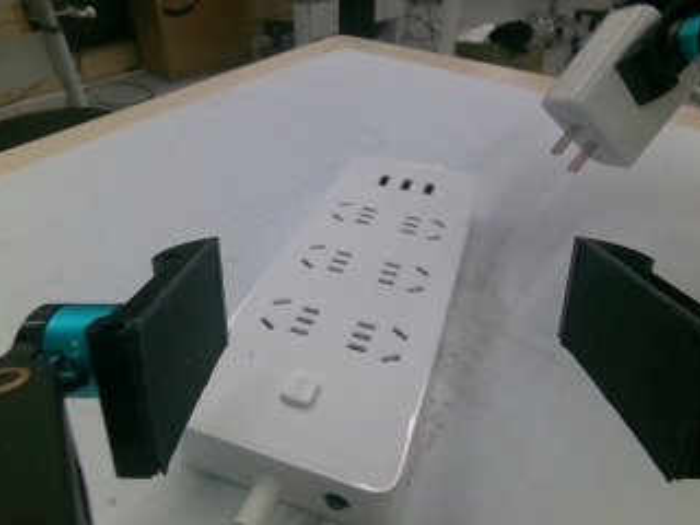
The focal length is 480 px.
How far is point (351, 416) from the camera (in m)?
0.162
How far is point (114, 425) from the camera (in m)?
0.070
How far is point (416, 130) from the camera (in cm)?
43.9
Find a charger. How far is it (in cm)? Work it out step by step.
Location: (611, 125)
Edges: (575, 59), (660, 128)
Apparent size = √((660 - 575)² + (128 - 59)²) = 109 px
Physical size ≈ 4.7 cm
Depth = focal length · physical size / apparent size = 480 · 4.7 / 109 = 20.7 cm
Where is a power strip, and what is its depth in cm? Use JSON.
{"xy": [305, 416], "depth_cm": 16.2}
